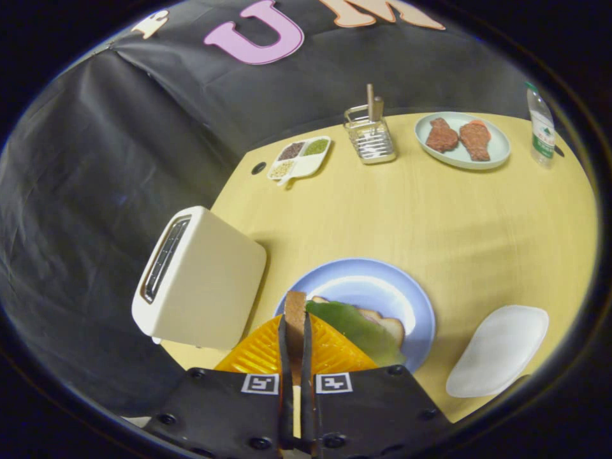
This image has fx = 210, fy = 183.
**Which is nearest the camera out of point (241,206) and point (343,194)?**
point (343,194)

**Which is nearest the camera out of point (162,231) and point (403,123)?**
point (403,123)

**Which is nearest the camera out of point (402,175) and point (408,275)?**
point (408,275)

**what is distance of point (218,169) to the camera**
788 millimeters

